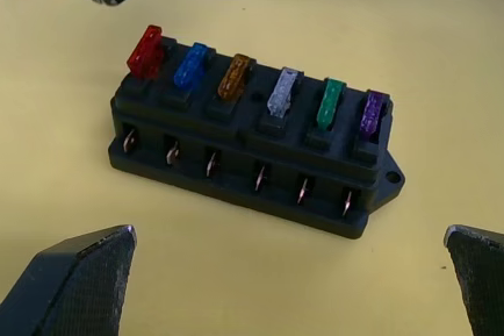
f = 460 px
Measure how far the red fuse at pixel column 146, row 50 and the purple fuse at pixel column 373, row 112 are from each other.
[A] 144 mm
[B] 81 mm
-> B
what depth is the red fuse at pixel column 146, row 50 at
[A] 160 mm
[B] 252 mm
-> A
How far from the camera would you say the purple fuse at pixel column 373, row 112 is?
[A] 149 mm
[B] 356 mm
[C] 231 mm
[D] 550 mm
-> A
